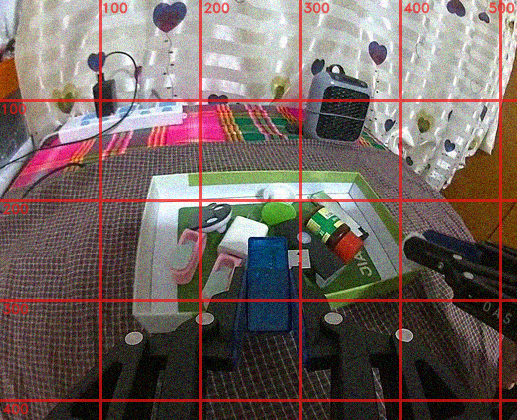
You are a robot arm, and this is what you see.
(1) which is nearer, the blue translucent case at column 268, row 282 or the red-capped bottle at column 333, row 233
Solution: the blue translucent case
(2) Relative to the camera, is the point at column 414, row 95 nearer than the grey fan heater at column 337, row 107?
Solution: No.
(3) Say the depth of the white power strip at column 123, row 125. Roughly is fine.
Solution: Maybe 35 centimetres.
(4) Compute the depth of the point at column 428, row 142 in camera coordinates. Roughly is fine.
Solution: 59 centimetres, roughly.
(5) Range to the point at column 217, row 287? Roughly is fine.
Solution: About 15 centimetres from the camera.
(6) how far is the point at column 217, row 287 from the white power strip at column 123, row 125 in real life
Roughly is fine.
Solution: It comes to 35 centimetres.
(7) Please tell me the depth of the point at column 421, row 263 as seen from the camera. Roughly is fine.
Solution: 13 centimetres.
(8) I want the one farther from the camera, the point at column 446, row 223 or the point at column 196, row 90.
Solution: Farther: the point at column 196, row 90
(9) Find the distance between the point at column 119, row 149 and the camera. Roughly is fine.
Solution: Approximately 31 centimetres.
